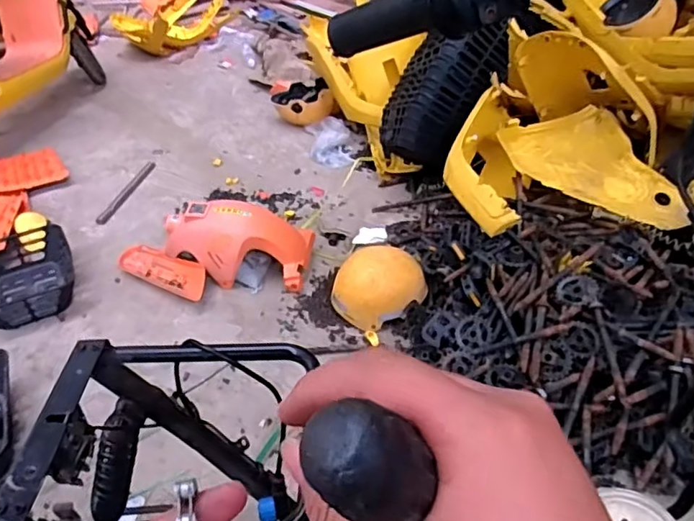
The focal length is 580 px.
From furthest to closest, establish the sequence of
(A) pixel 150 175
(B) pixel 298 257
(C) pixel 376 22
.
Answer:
(A) pixel 150 175
(B) pixel 298 257
(C) pixel 376 22

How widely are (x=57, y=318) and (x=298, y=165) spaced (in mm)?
1147

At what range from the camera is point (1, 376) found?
1346mm

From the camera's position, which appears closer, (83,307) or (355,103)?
(83,307)

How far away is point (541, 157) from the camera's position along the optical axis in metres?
1.768

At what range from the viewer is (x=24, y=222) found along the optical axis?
196.4 centimetres

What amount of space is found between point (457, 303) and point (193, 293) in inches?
30.64

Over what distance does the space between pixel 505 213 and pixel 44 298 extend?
1.320m

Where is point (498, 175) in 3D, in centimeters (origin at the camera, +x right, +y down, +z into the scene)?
(46.0, -25.8, 178.6)

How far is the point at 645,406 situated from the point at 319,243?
1049 mm

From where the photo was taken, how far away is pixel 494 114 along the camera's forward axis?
1895 mm

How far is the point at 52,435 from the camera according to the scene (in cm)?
52.1

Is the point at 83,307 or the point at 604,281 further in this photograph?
the point at 83,307

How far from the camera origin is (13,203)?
6.881ft

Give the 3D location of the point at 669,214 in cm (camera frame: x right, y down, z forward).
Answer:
(88.0, -12.5, 163.1)

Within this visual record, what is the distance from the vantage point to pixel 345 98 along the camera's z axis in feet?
7.829

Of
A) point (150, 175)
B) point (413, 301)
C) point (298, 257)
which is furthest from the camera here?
point (150, 175)

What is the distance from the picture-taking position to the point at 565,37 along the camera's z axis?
159.2 centimetres

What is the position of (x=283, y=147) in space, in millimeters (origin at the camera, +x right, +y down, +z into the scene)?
(-283, -500, 2544)

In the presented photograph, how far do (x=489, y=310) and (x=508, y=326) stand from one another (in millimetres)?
67

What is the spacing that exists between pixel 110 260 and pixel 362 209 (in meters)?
0.899

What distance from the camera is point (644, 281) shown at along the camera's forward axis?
1422mm

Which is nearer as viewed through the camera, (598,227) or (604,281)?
(604,281)
